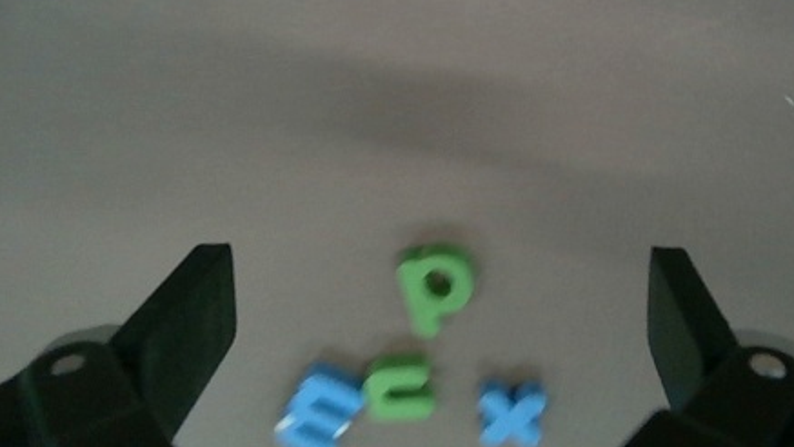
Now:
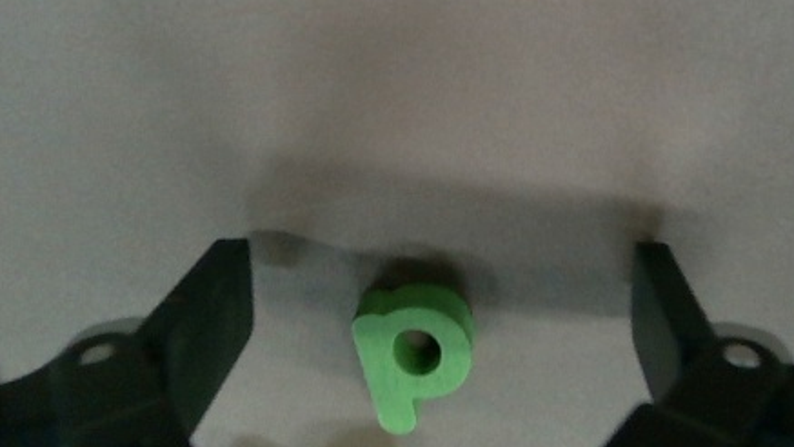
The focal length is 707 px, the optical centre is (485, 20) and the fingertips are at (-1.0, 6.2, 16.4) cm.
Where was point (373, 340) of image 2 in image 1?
[410, 279]
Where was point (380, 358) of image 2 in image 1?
[415, 289]
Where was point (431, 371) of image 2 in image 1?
[448, 295]
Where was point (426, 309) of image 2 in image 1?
[442, 256]
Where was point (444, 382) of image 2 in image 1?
[456, 301]
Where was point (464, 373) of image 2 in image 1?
[468, 295]
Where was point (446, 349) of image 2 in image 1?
[456, 281]
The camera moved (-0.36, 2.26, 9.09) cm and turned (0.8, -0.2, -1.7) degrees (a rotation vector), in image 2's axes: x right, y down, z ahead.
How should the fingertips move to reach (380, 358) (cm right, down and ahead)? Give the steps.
Same point in image 1: (415, 289)
Lens distortion: small
Without the rotation = (415, 289) rotated by (-0.8, 0.2, 1.7) degrees = (409, 298)
Parallax in y = 298 - 358 = -60 px
Pixels from centre = 298 - 20 = 278 px
Depth = (focal length * move down - pixels from centre * move ahead) / parallax = (707 * 2.26 - 278 * 9.09) / (-60) = (1597.82 - 2527.02) / (-60) = -929.2 / (-60) = 15.5 cm
Right of the camera = (x - centre x) * depth / focal length = (380 - 485) * 15.5 / 707 = -2.3 cm
Down from the camera = (y - centre y) * depth / focal length = (358 - 20) * 15.5 / 707 = 7.4 cm
From the fingertips = (right, down, depth) - fingertips = (-2.3, 7.4, 15.5) - (-1.0, 6.2, 16.4) = (-1.3, 1.2, -0.9) cm
Between the fingers? maybe
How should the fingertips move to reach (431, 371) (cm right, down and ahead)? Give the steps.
Same point in image 1: (448, 295)
Lens distortion: small
Without the rotation = (448, 295) rotated by (-0.8, 0.2, 1.7) degrees = (442, 305)
Parallax in y = 305 - 371 = -66 px
Pixels from centre = 305 - 20 = 285 px
Depth = (focal length * move down - pixels from centre * move ahead) / parallax = (707 * 2.26 - 285 * 9.09) / (-66) = (1597.82 - 2590.65) / (-66) = -992.83 / (-66) = 15.0 cm
Right of the camera = (x - centre x) * depth / focal length = (431 - 485) * 15.0 / 707 = -1.1 cm
Down from the camera = (y - centre y) * depth / focal length = (371 - 20) * 15.0 / 707 = 7.4 cm
From the fingertips = (right, down, depth) - fingertips = (-1.1, 7.4, 15.0) - (-1.0, 6.2, 16.4) = (-0.1, 1.2, -1.4) cm
Between the fingers? maybe
